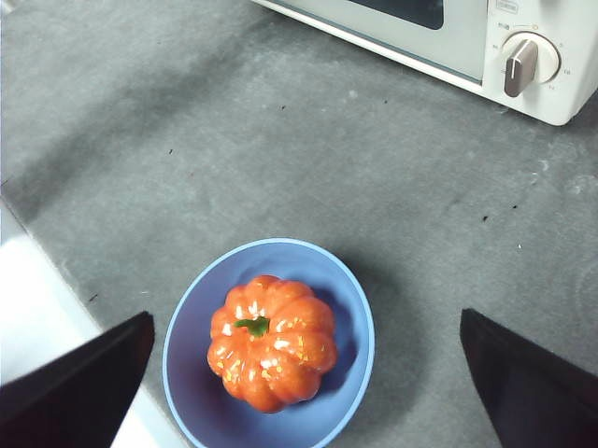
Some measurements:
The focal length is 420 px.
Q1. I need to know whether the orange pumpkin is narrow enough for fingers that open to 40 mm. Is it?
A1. no

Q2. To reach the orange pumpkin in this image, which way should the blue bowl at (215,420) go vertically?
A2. up

